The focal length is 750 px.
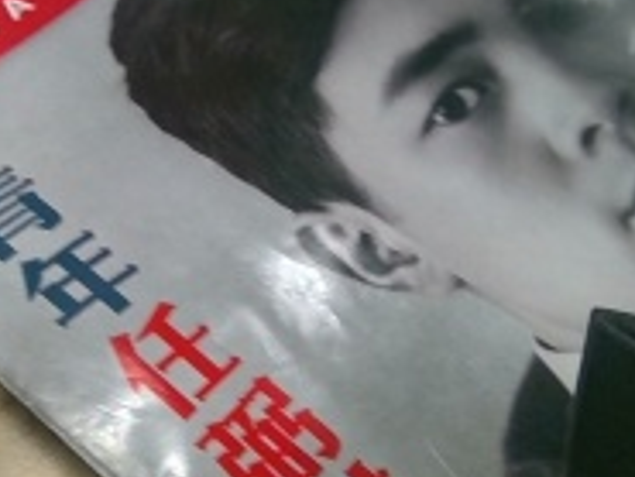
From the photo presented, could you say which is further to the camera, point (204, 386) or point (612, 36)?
point (612, 36)

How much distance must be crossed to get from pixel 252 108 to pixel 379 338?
0.055 metres

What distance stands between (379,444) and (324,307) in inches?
0.97

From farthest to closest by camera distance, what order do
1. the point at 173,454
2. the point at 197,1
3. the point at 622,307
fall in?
the point at 197,1 > the point at 622,307 > the point at 173,454

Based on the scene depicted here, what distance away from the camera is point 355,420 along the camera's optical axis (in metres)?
0.115

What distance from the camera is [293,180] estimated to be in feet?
0.467

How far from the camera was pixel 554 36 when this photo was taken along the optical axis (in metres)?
0.183

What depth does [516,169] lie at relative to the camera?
0.161 metres

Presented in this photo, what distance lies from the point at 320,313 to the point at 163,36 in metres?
0.073

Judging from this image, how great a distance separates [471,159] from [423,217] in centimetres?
2.1

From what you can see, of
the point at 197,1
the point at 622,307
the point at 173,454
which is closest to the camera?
the point at 173,454

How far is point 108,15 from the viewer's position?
0.158 metres

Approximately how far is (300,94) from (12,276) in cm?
7.3

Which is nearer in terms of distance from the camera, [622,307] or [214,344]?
[214,344]

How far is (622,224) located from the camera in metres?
0.159

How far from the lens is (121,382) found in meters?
0.105

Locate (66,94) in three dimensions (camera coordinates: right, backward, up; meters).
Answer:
(-0.048, -0.140, 0.028)

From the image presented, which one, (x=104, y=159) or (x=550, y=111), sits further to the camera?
(x=550, y=111)

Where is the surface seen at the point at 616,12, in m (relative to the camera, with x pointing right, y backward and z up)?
(0.065, -0.188, 0.050)

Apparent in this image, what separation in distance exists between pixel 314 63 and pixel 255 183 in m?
0.038

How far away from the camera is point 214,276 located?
123 mm

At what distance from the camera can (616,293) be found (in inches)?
5.78

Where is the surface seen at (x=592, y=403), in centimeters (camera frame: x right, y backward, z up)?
(3.1, -9.4, -2.0)
